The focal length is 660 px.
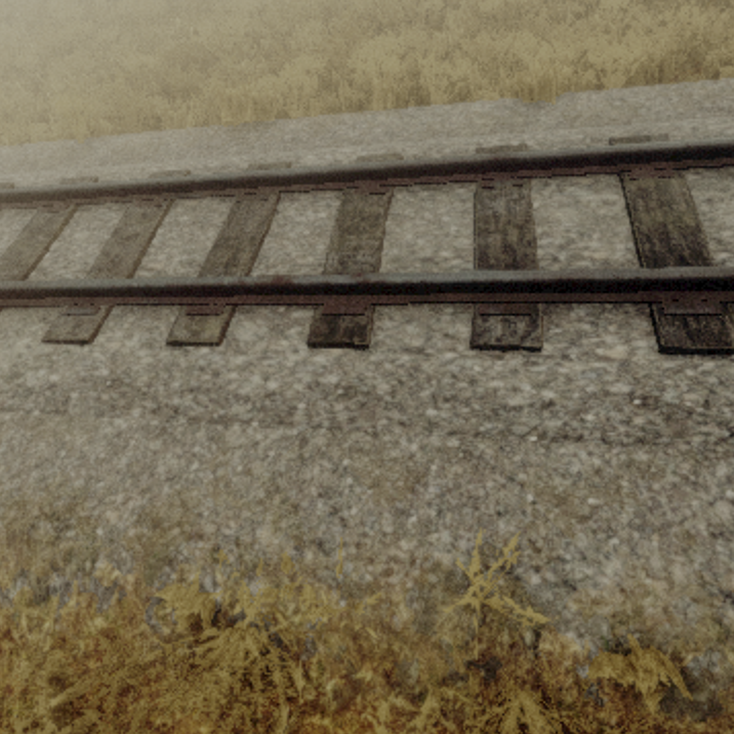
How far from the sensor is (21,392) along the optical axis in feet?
15.2

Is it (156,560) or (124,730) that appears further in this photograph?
(156,560)

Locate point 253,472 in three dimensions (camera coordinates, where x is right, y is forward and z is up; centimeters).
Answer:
(-73, 404, -65)

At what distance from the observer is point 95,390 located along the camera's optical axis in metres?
4.56

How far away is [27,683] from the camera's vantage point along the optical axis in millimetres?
3681

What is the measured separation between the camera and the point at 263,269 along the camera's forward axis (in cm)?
522

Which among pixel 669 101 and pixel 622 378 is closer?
pixel 622 378

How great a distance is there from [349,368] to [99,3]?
12.3m

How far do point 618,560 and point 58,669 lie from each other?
3.09m

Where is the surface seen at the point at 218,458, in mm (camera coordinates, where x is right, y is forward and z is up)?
(-974, 4143, -582)

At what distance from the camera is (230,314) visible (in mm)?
4806

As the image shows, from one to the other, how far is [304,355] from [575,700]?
8.05 feet

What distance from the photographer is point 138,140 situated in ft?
24.9

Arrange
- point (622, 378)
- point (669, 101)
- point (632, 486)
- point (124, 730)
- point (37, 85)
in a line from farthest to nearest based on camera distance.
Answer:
point (37, 85) → point (669, 101) → point (622, 378) → point (632, 486) → point (124, 730)

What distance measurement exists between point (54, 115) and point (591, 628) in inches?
390

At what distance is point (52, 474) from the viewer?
13.7 feet

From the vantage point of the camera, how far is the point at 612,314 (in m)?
4.45

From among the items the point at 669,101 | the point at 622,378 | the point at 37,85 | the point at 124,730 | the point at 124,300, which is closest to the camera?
the point at 124,730

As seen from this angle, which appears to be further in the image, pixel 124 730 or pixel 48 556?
pixel 48 556

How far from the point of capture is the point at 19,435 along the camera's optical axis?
4445mm

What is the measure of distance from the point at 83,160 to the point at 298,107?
274 centimetres

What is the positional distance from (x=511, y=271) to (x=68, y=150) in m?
5.98

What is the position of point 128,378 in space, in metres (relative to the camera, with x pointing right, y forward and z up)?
(-1.75, 4.57, -0.08)
